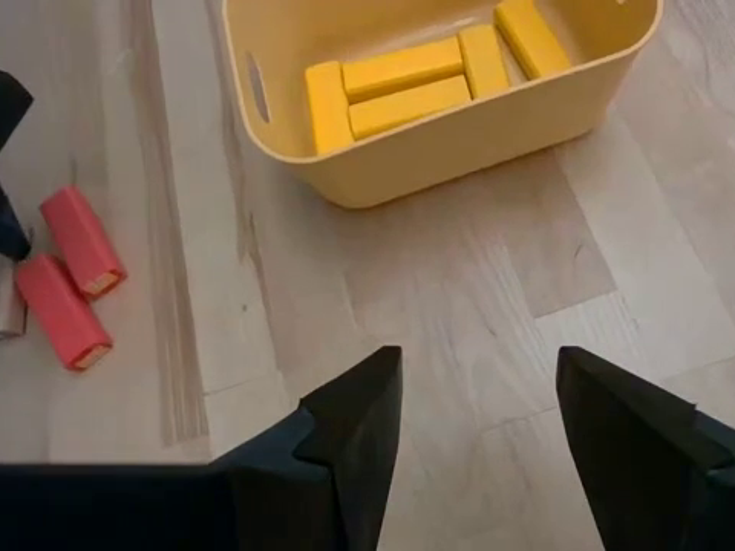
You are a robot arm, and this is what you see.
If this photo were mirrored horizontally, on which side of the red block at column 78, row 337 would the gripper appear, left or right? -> left
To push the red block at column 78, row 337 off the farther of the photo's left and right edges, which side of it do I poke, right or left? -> left
